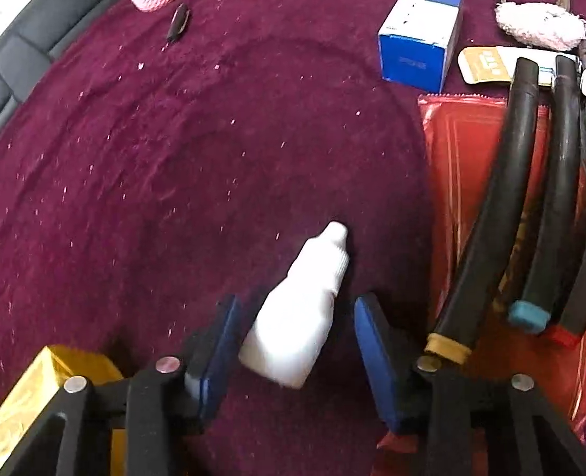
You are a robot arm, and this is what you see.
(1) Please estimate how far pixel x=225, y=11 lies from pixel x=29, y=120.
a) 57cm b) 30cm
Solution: b
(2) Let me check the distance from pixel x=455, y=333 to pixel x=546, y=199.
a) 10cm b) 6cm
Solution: b
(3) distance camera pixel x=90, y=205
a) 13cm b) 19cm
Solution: b
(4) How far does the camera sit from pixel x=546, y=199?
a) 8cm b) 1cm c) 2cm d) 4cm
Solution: a
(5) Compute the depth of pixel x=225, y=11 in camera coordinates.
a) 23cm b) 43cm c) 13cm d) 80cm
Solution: a
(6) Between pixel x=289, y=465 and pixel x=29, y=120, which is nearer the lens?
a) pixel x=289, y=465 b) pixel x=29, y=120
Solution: a
